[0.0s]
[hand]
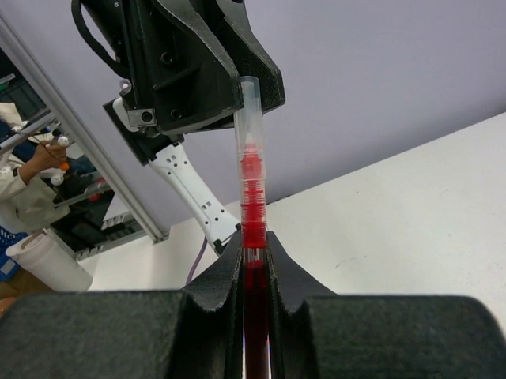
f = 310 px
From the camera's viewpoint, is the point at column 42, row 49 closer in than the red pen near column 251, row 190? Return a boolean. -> False
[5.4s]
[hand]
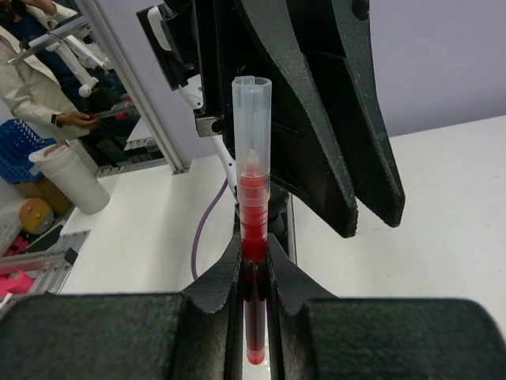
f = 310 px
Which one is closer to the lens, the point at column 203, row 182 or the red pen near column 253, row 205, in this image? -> The red pen near column 253, row 205.
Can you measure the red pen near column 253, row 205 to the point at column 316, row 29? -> 7.6 centimeters.
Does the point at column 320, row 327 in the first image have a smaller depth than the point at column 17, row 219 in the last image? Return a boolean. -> True
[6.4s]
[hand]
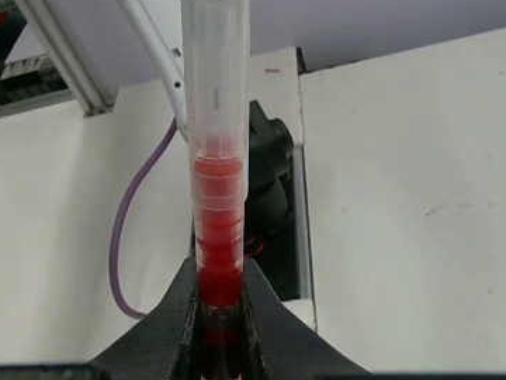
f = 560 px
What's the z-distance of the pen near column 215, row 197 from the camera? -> 10.7 centimeters.
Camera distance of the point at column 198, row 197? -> 10.8 centimeters.
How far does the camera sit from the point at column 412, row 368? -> 44.4 centimeters.
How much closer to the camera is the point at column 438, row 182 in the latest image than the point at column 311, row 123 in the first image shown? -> 20.5 centimeters.
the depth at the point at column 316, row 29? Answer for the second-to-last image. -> 12.3 centimeters.
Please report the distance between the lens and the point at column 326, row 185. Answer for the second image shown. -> 10.5 centimeters.
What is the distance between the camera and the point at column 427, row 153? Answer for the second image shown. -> 66.4 centimeters.
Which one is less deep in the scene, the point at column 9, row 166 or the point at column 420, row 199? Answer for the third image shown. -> The point at column 420, row 199.
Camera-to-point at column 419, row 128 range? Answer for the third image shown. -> 61.3 centimeters.
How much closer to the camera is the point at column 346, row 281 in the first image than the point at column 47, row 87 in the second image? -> 87.2 centimeters.
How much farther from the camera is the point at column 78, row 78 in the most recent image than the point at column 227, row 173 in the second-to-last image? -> 27.3 centimeters.
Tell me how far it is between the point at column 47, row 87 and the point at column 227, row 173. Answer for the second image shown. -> 141.1 centimeters.
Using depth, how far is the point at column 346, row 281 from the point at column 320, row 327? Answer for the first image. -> 56.8 centimeters.
